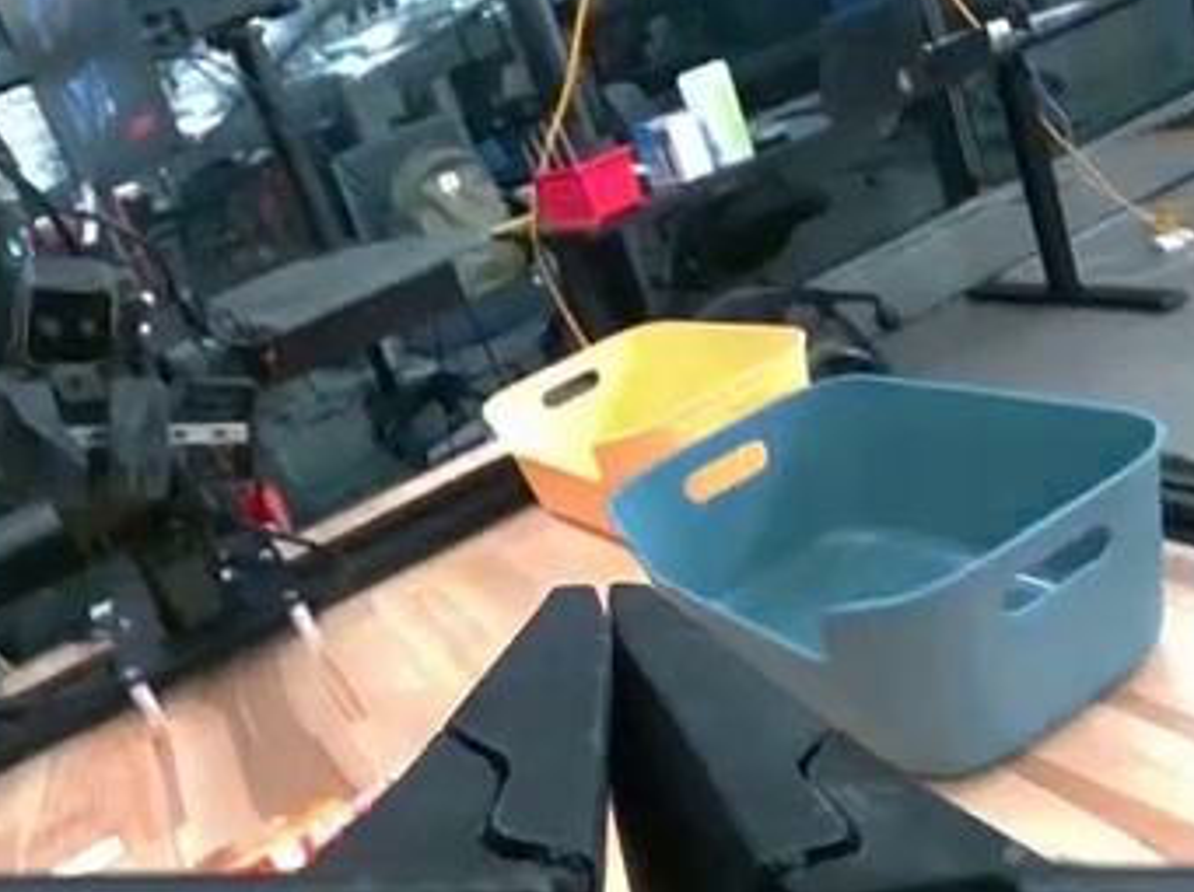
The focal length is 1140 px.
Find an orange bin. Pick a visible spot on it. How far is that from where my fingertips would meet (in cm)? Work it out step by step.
Where the fingertips would meet: pixel (613, 630), depth ≈ 10.9 cm
Orange bin: pixel (611, 379), depth ≈ 79.4 cm
Ahead = object depth − fingertip depth = 79.4 − 10.9 = 68.5 cm
Right of the fingertips ≈ 6.5 cm
Down from the fingertips ≈ -5.9 cm
Straight-line distance = √(ahead² + right² + down²) = √(68.5² + 6.5² + (-5.9)²) = 69.1 cm
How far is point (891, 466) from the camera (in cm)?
52.7
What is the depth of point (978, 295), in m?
3.703
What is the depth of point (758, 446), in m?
0.543
